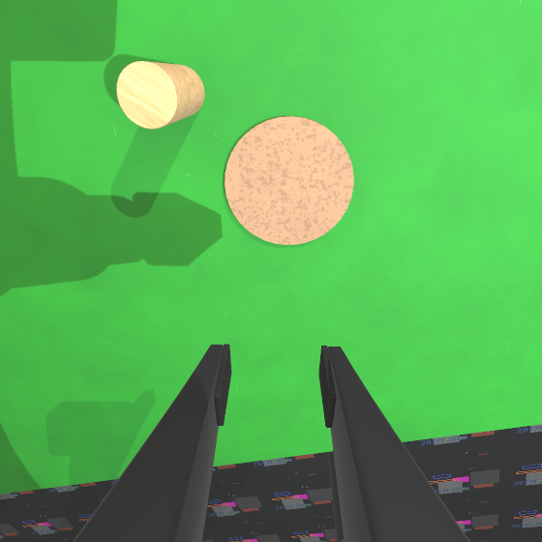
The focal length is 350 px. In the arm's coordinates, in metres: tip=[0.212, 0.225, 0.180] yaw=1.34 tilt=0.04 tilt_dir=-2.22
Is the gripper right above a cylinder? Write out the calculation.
Cylinder: at (159, 93)
Where the gripper would land: (283, 224)
Gap right in the image ~ -0.060 m
Gap up in the image ~ 0.088 m
Image right, in the arm's axes = (cos(yaw), sin(yaw)) = (cos(1.34), sin(1.34)) = (0.229, 0.973)
Image up, in the arm's axes = (-sin(yaw), cos(yaw)) = (-0.973, 0.229)
Move = gap right * image right + gap up * image up = -0.060 * (0.229, 0.973) + 0.088 * (-0.973, 0.229) = (-0.099, -0.038) m
Goal = tip + move = (0.212, 0.225) + (-0.099, -0.038) = (0.113, 0.187) m
Length of the move = sqrt((-0.099)**2 + (-0.038)**2) = 0.106 m
Lined up (within 0.02 m)? 0.106 >= 0.02, so no
